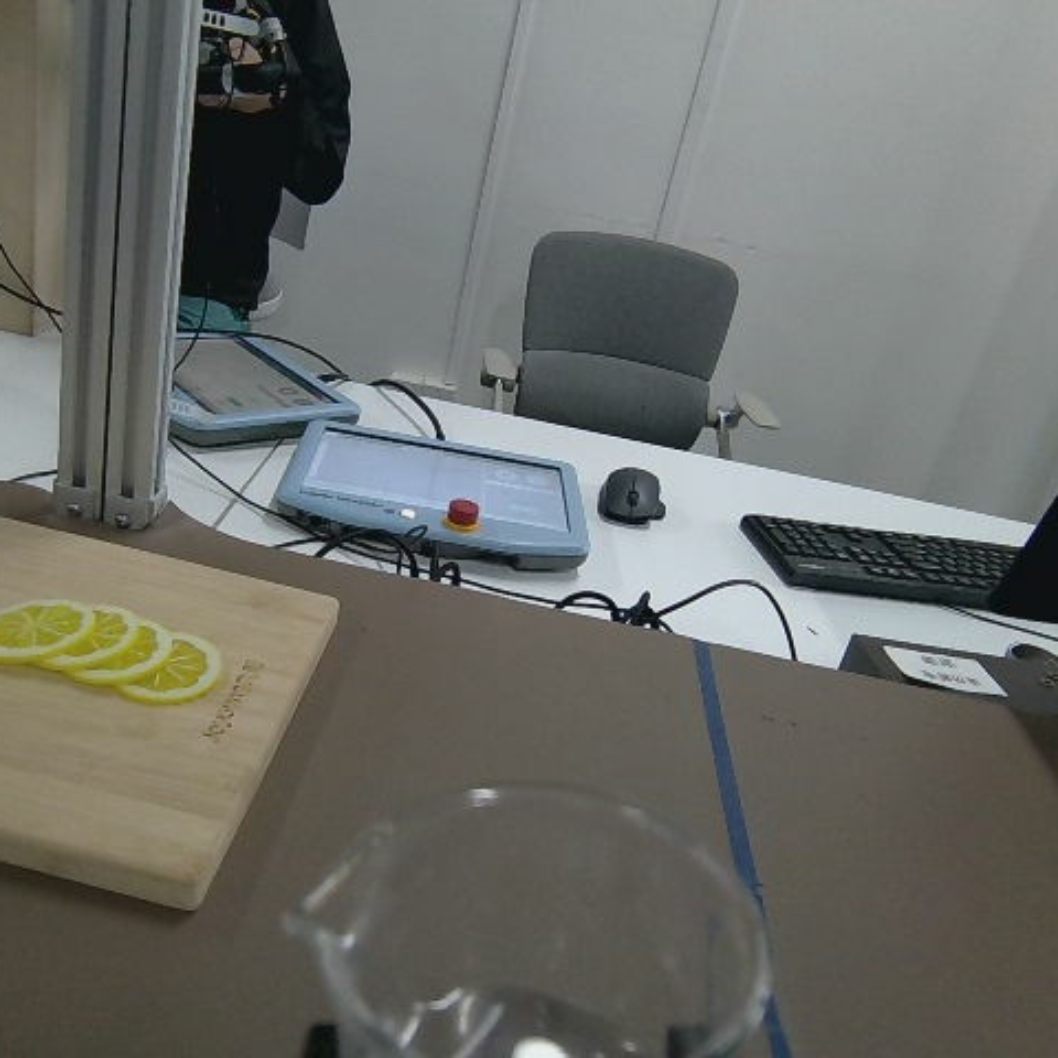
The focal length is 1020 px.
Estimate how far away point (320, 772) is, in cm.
49.6
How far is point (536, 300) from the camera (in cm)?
210.3
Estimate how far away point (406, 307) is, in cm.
253.1
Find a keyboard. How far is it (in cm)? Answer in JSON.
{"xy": [880, 563], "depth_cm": 107.5}
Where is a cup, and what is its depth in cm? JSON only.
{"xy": [503, 920], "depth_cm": 40.9}
